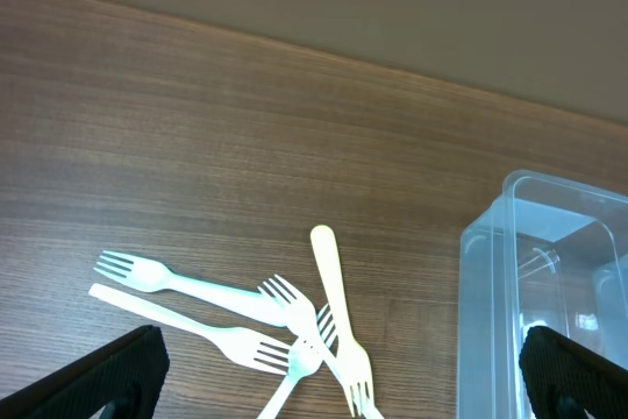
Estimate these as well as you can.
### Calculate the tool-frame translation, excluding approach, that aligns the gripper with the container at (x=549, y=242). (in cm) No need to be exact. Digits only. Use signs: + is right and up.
(21, -13)

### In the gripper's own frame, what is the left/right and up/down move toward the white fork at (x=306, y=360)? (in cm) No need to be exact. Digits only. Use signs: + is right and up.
(-3, -17)

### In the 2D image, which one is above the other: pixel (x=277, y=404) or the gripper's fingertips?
the gripper's fingertips

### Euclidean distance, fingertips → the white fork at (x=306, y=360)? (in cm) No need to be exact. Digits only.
23

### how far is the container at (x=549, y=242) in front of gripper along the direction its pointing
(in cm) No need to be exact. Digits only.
26

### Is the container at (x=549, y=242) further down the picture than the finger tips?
no

